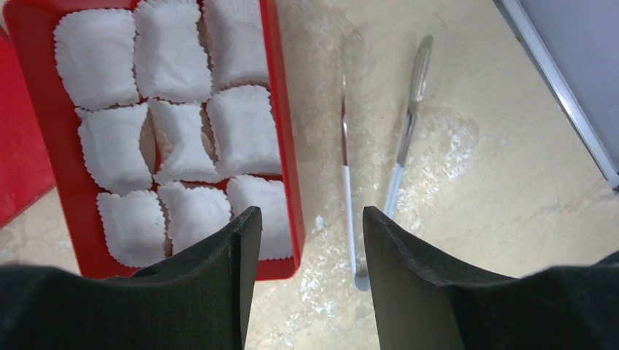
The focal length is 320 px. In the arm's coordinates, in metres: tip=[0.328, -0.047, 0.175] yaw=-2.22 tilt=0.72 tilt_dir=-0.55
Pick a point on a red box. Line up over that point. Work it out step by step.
Red box: at (281, 146)
Where the gripper would land: (328, 165)
Gap right in the image ≈ -0.034 m
Gap up in the image ≈ 0.023 m
Image right, in the arm's axes = (cos(yaw), sin(yaw)) = (cos(-2.22), sin(-2.22)) = (-0.605, -0.797)
Image up, in the arm's axes = (-sin(yaw), cos(yaw)) = (0.797, -0.605)
Move = gap right · image right + gap up · image up = -0.034 · (-0.605, -0.797) + 0.023 · (0.797, -0.605) = (0.039, 0.013) m
Goal = tip + move = (0.328, -0.047) + (0.039, 0.013) = (0.367, -0.034) m
Distance to move = √(0.039² + 0.013²) = 0.041 m
Lined up before moving (within 0.02 m)? 0.041 ≥ 0.02, so no
